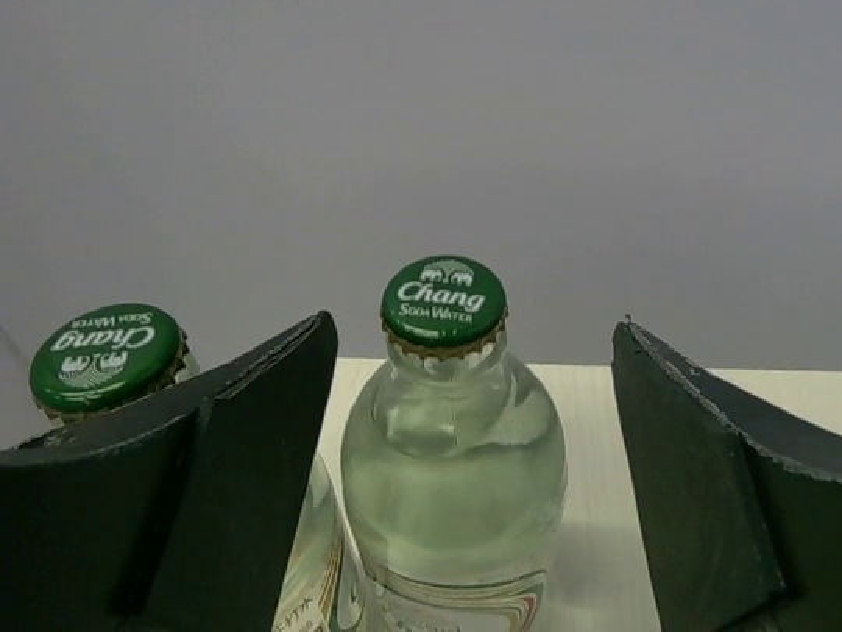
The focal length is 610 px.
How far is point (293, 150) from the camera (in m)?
0.392
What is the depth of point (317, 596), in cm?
16.5
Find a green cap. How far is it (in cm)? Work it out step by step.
Location: (445, 300)
Opposite edges: (382, 305), (505, 305)
Size in pixels = 505 - 382 = 123 px
Real size ≈ 2.6 cm
Distance from the camera = focal length * real size / size in pixels = 610 * 2.6 / 123 = 12.9 cm
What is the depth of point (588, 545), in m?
0.257
